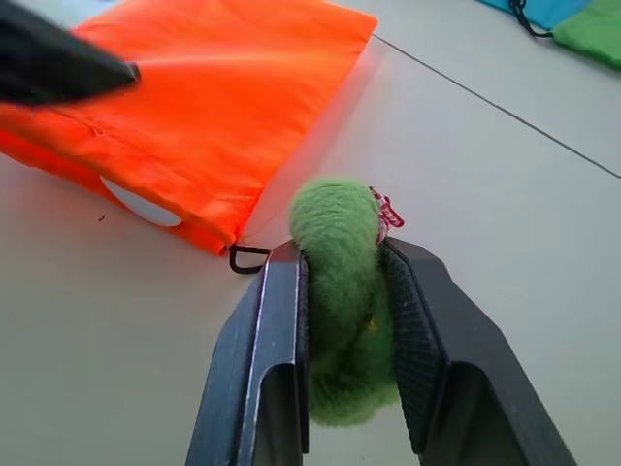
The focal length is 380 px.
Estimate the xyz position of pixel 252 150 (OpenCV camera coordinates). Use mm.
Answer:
(-24, -37, 176)

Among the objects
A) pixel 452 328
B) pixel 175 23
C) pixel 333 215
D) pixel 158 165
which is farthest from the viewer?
pixel 175 23

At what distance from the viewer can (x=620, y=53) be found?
291 mm

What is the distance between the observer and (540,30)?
313mm

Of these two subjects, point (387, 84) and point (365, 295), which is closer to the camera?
point (365, 295)

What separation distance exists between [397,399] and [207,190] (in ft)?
0.36

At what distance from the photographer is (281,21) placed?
0.23 m

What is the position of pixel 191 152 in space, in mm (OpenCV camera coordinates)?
(-48, -34, 164)

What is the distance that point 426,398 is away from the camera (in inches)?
2.41

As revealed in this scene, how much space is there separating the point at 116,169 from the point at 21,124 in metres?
0.04

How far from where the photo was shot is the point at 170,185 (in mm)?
152

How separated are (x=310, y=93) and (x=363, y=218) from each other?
13.7cm

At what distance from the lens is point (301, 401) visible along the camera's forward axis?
0.06 m

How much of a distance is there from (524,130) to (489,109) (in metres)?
0.03

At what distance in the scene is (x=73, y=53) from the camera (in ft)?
0.34

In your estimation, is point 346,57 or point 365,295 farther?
point 346,57

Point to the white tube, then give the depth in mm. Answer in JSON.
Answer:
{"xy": [141, 206], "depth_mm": 162}

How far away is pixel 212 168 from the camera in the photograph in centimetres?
16.3

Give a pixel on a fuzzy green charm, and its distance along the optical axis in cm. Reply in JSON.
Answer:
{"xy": [340, 292], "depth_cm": 7.8}
